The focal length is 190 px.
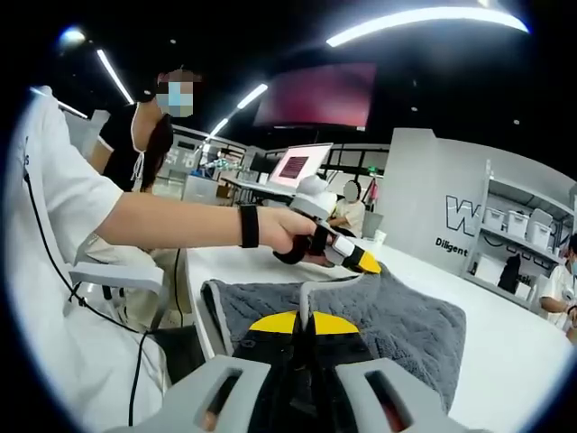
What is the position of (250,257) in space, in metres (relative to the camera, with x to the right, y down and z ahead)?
(-0.083, 0.057, 0.319)

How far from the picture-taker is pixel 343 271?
1.292ft

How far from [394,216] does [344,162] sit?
83.58 inches

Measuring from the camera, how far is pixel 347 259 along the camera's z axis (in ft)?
0.94

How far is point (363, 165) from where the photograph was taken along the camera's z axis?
3.77 metres

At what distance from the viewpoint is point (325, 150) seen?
0.70 meters

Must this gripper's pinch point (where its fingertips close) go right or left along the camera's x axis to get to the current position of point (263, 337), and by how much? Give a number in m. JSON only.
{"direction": "left", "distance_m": 0.028}

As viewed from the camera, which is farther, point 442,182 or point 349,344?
point 442,182

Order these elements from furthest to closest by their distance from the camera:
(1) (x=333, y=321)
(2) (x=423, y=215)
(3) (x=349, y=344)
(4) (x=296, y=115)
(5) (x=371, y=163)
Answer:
(5) (x=371, y=163)
(2) (x=423, y=215)
(4) (x=296, y=115)
(1) (x=333, y=321)
(3) (x=349, y=344)

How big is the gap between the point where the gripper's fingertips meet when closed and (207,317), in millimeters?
95

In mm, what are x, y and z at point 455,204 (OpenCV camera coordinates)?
(2187, -283, 1969)

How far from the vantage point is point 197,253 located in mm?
262

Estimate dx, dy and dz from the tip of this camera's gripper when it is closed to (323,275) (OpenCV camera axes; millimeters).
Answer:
(34, 37, 208)

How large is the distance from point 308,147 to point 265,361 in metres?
0.84

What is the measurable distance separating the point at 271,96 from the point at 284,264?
905 mm

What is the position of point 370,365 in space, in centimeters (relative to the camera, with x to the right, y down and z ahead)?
(2.8, 5.5, 5.6)

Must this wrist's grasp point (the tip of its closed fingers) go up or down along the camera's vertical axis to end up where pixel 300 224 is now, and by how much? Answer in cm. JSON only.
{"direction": "up", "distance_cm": 5.6}

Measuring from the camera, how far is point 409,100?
1834 mm

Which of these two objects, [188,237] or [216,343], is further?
[188,237]

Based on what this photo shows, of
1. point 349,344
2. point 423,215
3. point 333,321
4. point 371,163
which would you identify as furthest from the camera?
point 371,163

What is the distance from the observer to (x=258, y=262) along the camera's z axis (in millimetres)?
307

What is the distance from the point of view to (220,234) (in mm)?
242

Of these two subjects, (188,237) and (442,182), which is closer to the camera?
(188,237)

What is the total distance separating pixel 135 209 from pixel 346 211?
2199 millimetres

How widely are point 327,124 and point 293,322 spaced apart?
0.70m

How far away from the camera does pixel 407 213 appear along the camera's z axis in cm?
245.2

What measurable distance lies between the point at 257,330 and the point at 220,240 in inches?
7.23
